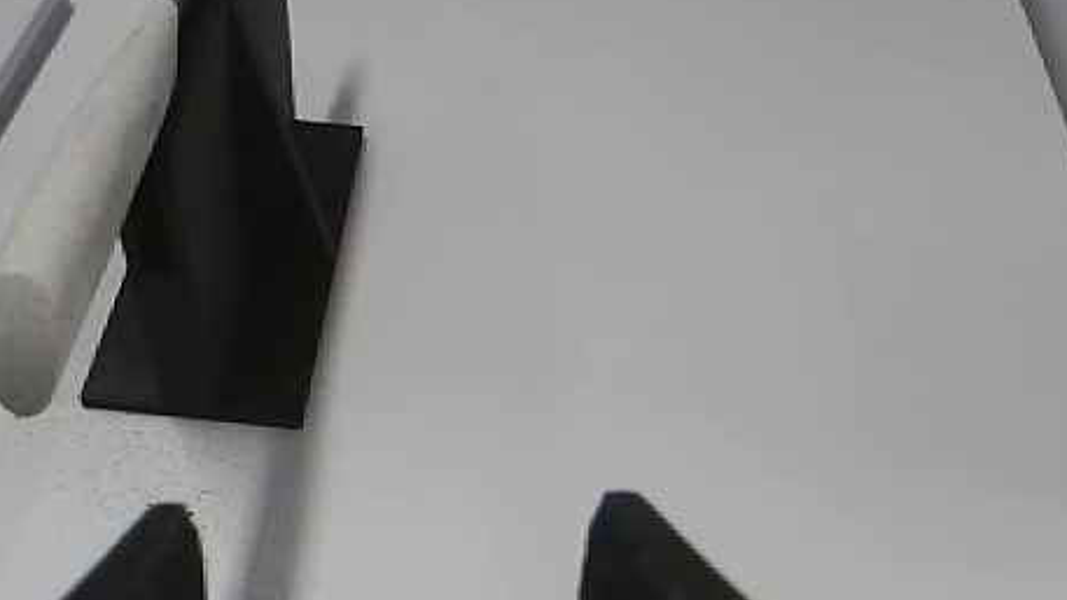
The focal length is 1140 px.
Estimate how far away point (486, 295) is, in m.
0.442
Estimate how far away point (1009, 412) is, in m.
0.412
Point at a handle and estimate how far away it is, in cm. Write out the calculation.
Pixel: (61, 241)
Edge pixels: (36, 183), (122, 219)
Apparent size = sqrt((122 - 36)**2 + (219 - 183)**2) = 93 px
True size ~ 2.1 cm
Depth = focal length * true size / apparent size = 1140 * 2.1 / 93 = 25.7 cm
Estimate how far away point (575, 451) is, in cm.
39.8
